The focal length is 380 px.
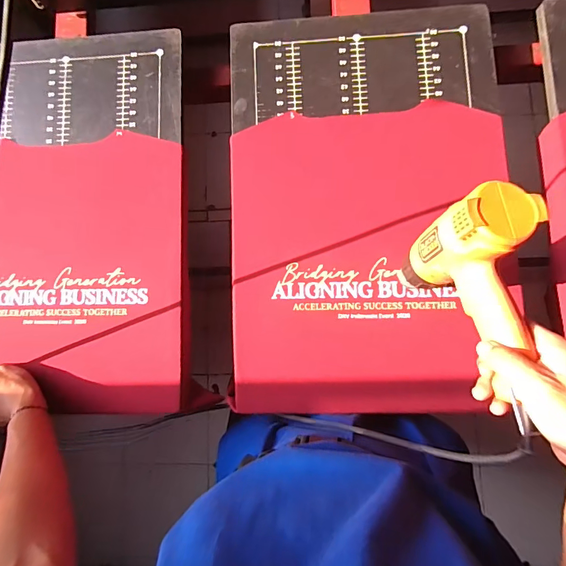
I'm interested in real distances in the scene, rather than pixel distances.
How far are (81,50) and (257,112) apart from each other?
324mm

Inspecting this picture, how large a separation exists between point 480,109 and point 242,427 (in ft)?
1.974

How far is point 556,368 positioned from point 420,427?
26.4cm

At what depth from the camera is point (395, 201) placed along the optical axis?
0.563 meters

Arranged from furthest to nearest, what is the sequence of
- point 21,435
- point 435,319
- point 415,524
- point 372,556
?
point 435,319 > point 21,435 > point 415,524 > point 372,556

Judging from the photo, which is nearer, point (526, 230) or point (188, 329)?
point (526, 230)

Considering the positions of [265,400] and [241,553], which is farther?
[265,400]

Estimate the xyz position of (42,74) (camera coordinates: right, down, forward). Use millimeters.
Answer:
(-399, -347, 583)

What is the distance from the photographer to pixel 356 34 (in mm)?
586

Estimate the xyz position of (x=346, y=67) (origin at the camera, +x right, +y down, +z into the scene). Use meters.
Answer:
(0.097, -0.337, 0.579)

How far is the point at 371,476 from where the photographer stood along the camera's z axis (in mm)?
374

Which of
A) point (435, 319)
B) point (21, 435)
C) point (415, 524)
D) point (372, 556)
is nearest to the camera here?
point (372, 556)

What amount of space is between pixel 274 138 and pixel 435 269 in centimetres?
31.4

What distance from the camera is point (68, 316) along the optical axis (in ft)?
1.867

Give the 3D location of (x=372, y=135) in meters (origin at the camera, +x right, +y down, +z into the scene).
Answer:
(0.134, -0.224, 0.574)

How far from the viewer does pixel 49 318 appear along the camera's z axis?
0.574 meters

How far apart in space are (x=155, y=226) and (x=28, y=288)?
8.74 inches

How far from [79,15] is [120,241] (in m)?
0.425

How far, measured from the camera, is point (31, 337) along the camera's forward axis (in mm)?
571

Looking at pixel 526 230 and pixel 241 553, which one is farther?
pixel 526 230

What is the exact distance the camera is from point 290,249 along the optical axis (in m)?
0.571

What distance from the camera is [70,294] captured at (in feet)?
1.874

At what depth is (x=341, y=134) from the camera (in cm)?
57.9
